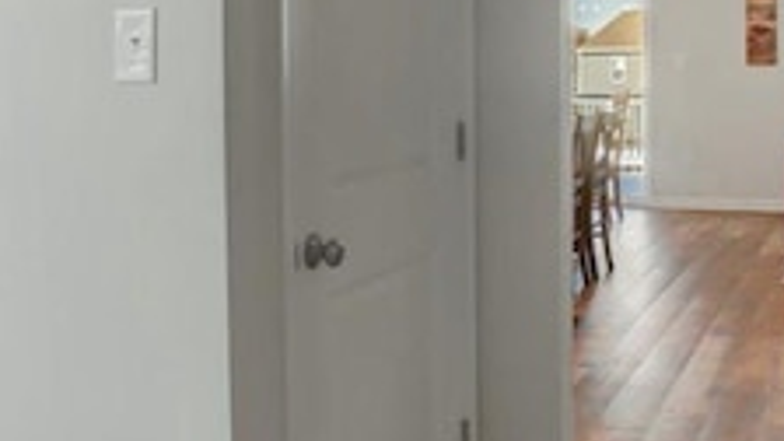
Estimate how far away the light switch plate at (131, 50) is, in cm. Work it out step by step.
Opposite edges: (135, 7), (135, 84)
Real size: about 12.3 cm
Size in pixels = 84 - 7 = 77 px
Focal length: about 1160 px
Depth = focal length * real size / size in pixels = 1160 * 12.3 / 77 = 185.3 cm
